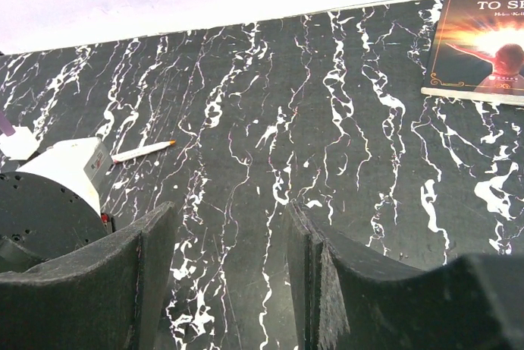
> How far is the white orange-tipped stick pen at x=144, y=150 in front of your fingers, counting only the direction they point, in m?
Around 0.212 m to go.
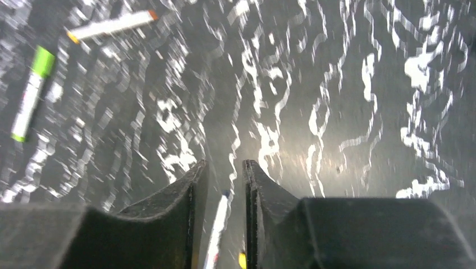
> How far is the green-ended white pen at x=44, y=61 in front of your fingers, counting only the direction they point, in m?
Around 0.239 m to go.
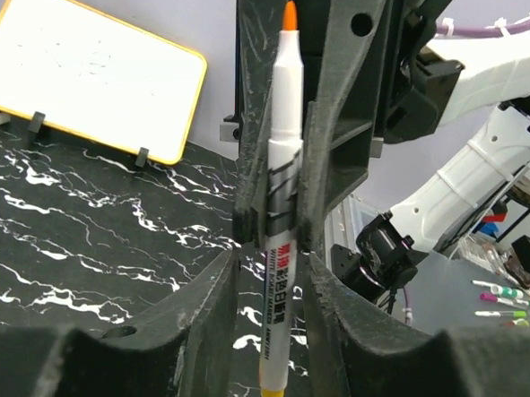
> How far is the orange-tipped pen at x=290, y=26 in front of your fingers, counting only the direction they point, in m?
Around 0.039 m to go.
